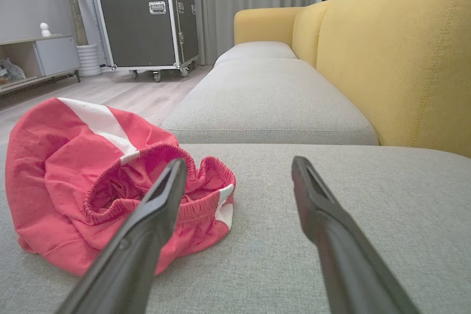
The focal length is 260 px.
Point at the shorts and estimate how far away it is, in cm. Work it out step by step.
Pixel: (72, 182)
Endpoints: (5, 173), (231, 219)
Size in pixels = √((231 − 5)² + (219 − 173)²) = 231 px
Physical size ≈ 21.3 cm
Depth = focal length × physical size / size in pixels = 260 × 21.3 / 231 = 24.0 cm
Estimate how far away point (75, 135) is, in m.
0.284
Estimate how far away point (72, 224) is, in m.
0.228
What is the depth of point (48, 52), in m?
2.348
